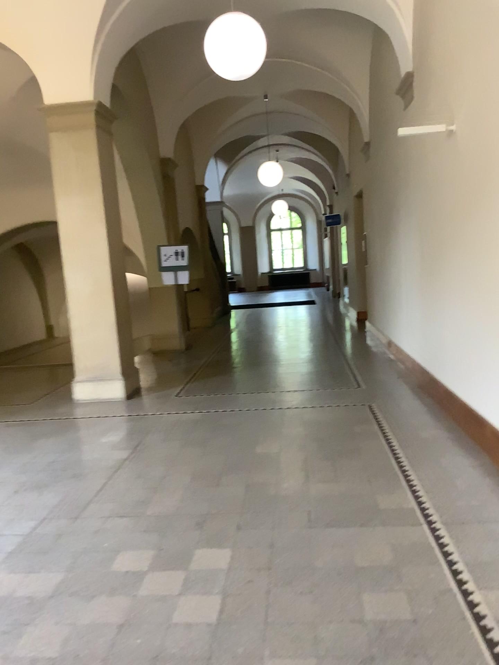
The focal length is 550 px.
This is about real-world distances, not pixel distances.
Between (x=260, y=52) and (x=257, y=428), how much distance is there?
3.11 m

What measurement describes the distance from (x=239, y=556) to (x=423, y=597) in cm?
91

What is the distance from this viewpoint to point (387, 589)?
2.47 metres

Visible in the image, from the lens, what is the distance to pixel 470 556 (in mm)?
2705

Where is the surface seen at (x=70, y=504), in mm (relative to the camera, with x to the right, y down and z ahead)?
(-1137, 1141, 3529)

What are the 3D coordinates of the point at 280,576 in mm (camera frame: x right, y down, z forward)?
(153, 1189, 2615)

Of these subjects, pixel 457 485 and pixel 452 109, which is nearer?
pixel 457 485

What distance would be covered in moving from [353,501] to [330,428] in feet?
4.73

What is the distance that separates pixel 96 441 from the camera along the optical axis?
472 centimetres

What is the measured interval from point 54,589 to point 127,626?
503 millimetres

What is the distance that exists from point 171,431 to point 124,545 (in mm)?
1979

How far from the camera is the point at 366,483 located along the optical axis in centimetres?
367

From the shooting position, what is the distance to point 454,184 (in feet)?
13.6

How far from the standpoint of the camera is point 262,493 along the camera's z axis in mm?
3564

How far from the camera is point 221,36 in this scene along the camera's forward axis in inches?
165

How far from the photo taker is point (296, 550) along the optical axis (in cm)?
285

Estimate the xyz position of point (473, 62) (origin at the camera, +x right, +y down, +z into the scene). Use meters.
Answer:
(1.49, -1.74, 3.66)

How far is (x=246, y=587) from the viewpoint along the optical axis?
255cm

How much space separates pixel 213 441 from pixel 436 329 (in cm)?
214
